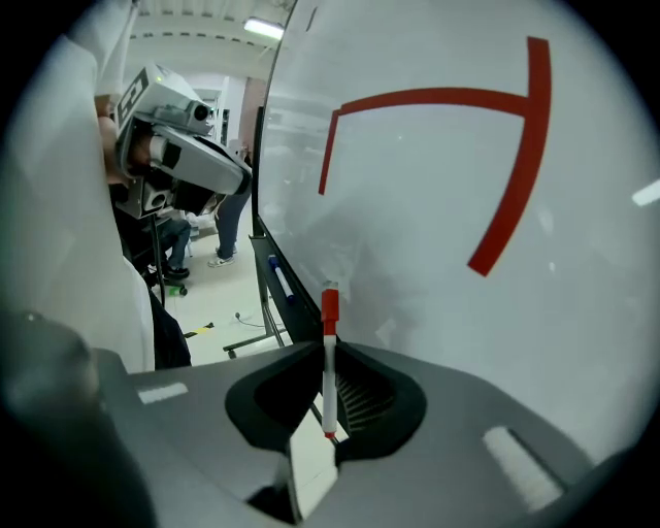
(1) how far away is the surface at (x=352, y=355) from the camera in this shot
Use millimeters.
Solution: 86 mm
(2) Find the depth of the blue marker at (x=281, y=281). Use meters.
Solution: 0.233 m
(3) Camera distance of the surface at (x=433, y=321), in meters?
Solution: 0.075 m
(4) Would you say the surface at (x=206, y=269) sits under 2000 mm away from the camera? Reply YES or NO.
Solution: YES
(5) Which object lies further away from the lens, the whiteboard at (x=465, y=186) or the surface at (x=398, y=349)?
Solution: the surface at (x=398, y=349)
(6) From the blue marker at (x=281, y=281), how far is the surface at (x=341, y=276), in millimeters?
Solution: 126 mm
